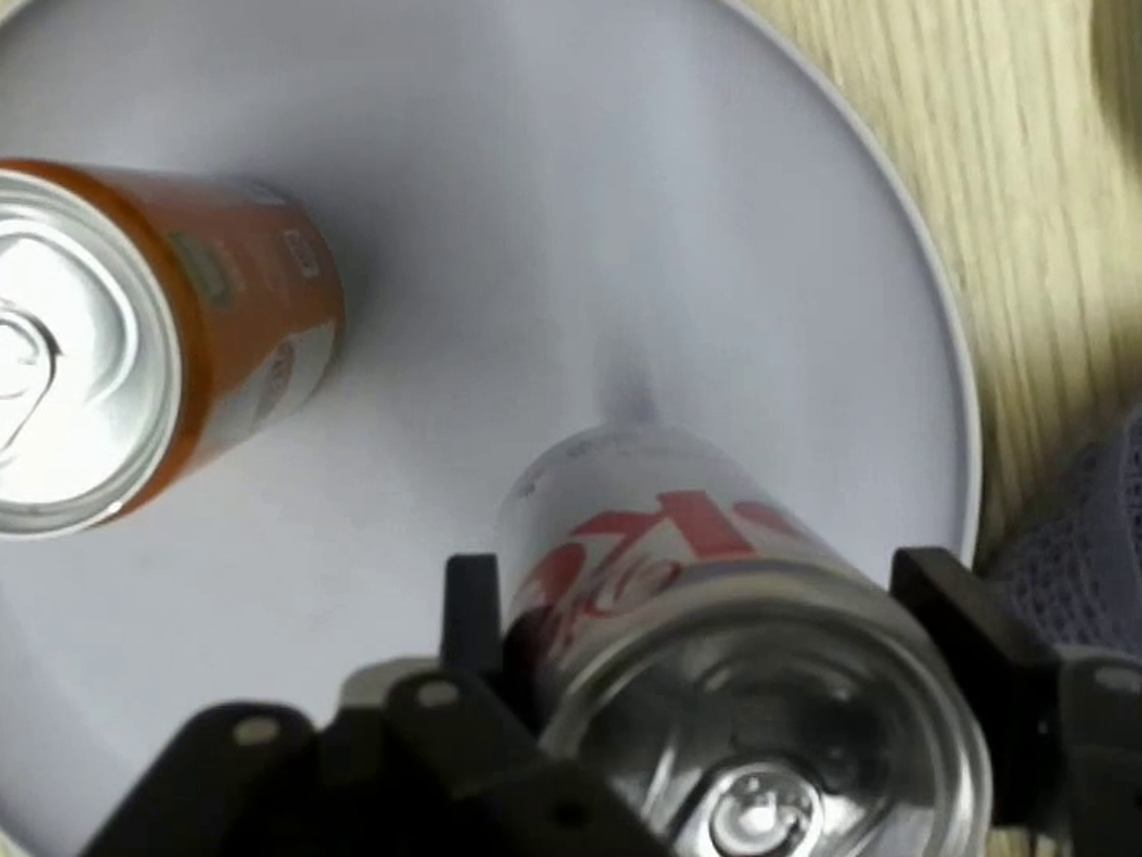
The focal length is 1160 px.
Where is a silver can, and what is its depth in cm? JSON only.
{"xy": [749, 689], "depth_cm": 13.6}
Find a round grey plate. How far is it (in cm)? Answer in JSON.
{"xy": [579, 165], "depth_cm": 25.4}
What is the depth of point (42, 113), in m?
0.253
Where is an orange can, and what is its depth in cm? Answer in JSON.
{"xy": [86, 311], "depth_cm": 16.6}
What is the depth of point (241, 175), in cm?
26.0
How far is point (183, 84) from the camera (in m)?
0.254
